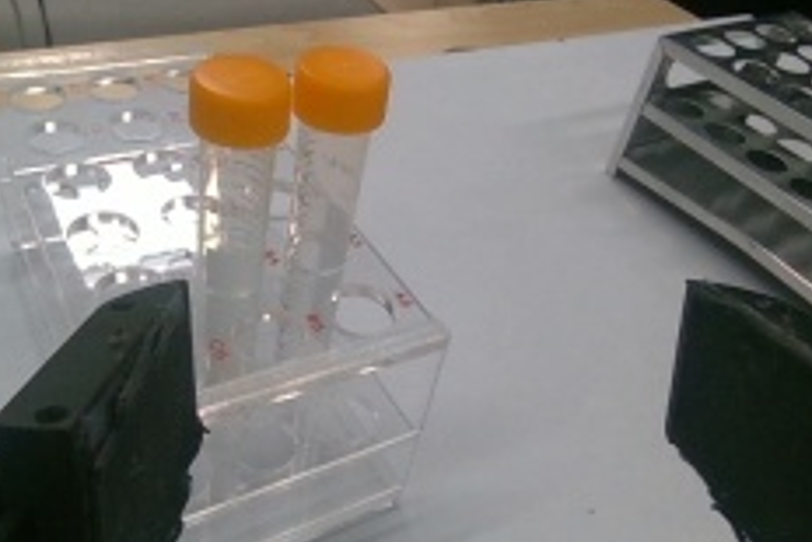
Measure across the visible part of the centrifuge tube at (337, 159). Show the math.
Real span ≈ 6.4 cm
Endpoints: (326, 340), (344, 50)
Span in pixels = √((344 − 326)² + (340 − 50)²) = 291 px
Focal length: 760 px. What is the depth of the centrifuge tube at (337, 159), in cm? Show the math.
Distance from the camera = focal length × real span / span in pixels = 760 × 6.4 / 291 = 16.7 cm
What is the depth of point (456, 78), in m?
0.437
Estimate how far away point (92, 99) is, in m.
0.239
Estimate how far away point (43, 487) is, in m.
0.068
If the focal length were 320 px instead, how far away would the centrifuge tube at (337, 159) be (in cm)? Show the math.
Distance from the camera = focal length × real span / span in pixels = 320 × 6.4 / 291 = 7.0 cm
